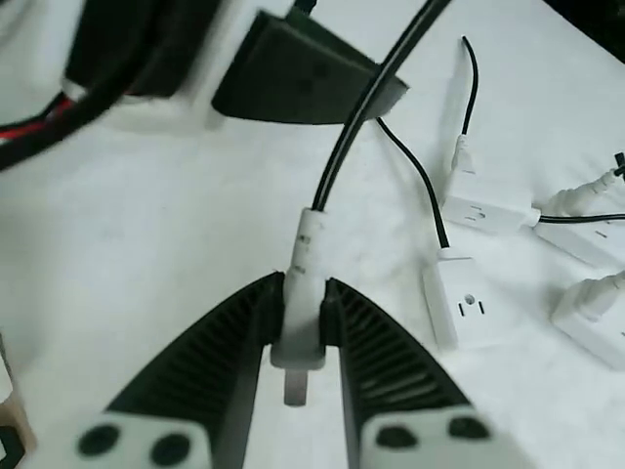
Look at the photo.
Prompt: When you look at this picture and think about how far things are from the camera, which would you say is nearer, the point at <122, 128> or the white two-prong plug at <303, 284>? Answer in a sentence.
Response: The white two-prong plug at <303, 284> is in front.

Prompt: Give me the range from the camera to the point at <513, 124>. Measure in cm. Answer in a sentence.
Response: The depth is 34.0 cm.

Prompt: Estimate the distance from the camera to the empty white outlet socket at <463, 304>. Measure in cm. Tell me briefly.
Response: Looks like 24.0 cm.

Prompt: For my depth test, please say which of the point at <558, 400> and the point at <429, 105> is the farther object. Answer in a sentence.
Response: The more distant is the point at <429, 105>.

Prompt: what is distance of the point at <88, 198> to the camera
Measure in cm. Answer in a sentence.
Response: It's 26.0 cm away.

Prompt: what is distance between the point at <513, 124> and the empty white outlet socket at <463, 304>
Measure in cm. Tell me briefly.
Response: About 17.3 cm apart.

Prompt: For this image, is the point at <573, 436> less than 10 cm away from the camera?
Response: No

